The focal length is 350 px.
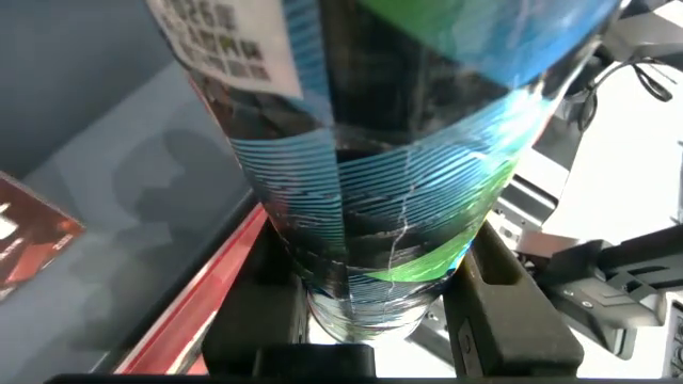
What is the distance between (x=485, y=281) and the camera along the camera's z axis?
0.085 metres

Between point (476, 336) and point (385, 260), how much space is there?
28 mm

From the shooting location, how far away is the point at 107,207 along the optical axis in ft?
0.698

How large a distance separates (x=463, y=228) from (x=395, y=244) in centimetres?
1.4

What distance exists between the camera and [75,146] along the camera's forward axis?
22.0 cm

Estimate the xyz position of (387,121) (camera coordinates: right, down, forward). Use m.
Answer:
(0.006, -0.009, 0.041)

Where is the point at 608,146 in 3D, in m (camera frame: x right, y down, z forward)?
(0.381, -0.072, 0.485)

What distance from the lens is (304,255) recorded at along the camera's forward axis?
7.5 cm

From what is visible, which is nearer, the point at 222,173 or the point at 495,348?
the point at 495,348

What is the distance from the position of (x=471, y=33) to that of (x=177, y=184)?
0.756 ft

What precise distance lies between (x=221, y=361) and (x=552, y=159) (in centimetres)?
50.6

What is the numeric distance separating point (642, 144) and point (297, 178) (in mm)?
639

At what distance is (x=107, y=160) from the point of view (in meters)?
0.223

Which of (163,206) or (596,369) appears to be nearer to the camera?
(163,206)

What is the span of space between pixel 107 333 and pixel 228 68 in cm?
21.5

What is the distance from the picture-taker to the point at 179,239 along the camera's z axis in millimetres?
220

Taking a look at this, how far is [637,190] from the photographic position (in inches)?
18.53

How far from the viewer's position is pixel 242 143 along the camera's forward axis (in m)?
0.052

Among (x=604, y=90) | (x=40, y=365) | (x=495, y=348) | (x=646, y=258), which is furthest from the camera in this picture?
(x=604, y=90)

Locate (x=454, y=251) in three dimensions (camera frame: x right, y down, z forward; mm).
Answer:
(25, 12, 74)

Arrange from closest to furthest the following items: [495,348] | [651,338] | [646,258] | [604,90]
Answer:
[495,348], [646,258], [651,338], [604,90]

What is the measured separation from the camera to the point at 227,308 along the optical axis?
7.5 cm

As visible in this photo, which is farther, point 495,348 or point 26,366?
point 26,366
